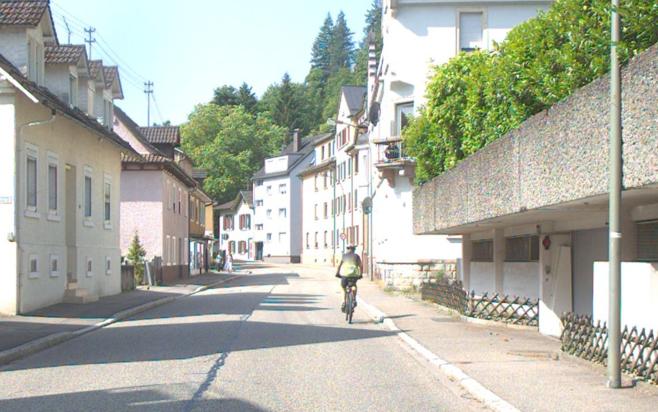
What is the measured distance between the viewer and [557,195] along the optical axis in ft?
46.1

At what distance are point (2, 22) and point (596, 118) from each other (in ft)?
58.9

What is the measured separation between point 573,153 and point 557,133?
0.82 meters

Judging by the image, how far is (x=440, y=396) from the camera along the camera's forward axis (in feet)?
36.3

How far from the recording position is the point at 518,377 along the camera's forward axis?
1208 centimetres

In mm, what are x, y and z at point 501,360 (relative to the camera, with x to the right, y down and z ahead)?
(2434, 2073, 14185)

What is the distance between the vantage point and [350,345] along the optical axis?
1730 cm

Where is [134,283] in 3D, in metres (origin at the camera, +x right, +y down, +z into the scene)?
(-7.91, 3.00, 40.50)

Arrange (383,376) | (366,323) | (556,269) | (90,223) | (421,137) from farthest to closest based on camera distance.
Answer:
(90,223) → (421,137) → (366,323) → (556,269) → (383,376)

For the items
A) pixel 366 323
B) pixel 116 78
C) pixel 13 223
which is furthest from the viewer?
pixel 116 78

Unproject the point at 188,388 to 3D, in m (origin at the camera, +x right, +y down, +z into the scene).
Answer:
(-1.60, 1.97, 11.29)

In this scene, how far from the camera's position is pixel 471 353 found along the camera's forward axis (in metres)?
15.4

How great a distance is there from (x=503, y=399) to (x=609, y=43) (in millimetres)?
4025

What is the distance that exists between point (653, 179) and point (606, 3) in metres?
2.42

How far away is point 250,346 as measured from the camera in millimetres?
16611

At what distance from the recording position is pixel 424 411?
10.0 m

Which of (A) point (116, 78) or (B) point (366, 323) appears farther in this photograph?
(A) point (116, 78)

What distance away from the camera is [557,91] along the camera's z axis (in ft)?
46.0

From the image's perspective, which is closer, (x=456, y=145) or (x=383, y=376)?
(x=383, y=376)

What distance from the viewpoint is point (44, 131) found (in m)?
27.3

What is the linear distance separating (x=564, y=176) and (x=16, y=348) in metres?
9.43

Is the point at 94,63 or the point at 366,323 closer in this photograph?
the point at 366,323

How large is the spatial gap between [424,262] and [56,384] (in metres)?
27.4
